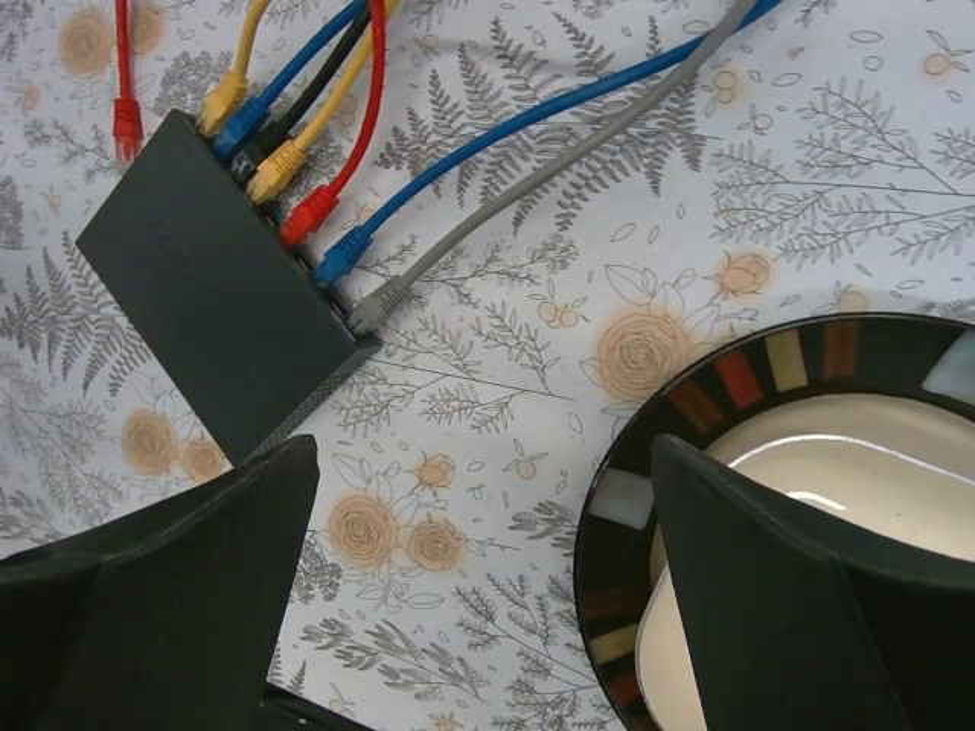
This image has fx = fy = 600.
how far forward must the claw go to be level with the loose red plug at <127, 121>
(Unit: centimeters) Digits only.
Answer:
24.1
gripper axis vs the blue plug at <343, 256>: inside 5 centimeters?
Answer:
no
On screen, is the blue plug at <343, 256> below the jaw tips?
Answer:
no
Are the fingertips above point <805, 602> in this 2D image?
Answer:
yes
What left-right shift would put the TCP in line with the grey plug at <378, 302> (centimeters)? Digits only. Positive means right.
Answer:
-5.1
